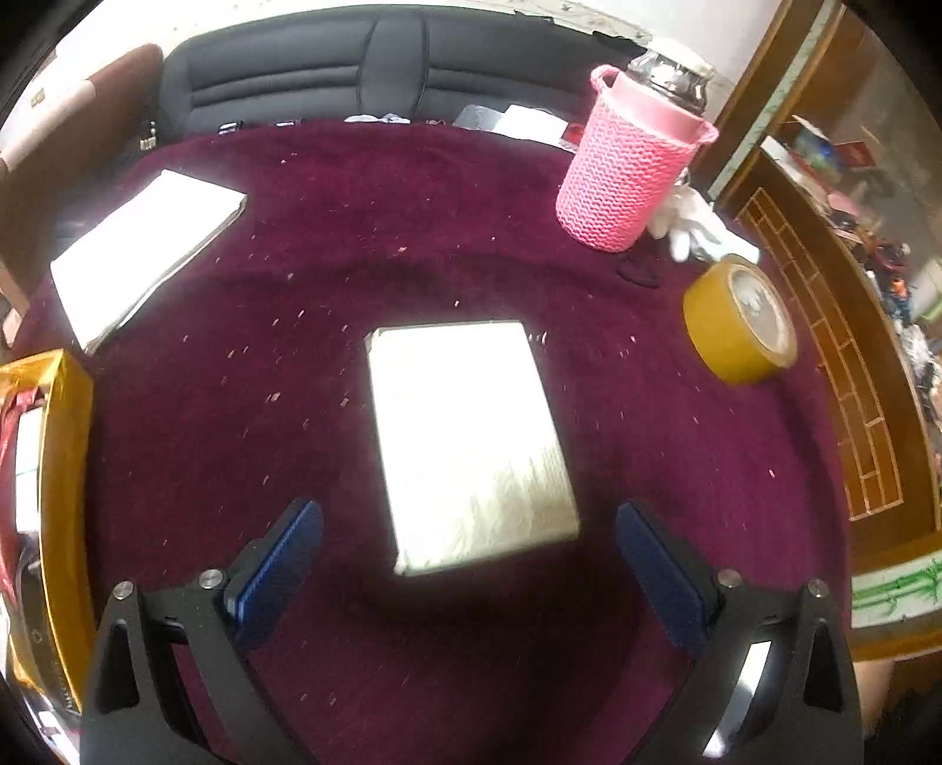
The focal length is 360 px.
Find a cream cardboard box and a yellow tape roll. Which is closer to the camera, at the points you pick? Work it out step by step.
Cream cardboard box: pixel (464, 442), depth ≈ 14.5 cm
Yellow tape roll: pixel (742, 324), depth ≈ 21.2 cm
Compare the depths: 14.5 < 21.2
Closer to the camera: cream cardboard box
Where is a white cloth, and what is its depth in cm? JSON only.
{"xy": [695, 217], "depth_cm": 26.5}
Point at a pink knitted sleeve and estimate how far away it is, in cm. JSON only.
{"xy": [623, 171], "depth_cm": 20.2}
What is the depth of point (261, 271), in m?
0.210
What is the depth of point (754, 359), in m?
0.216
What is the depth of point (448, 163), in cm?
29.1
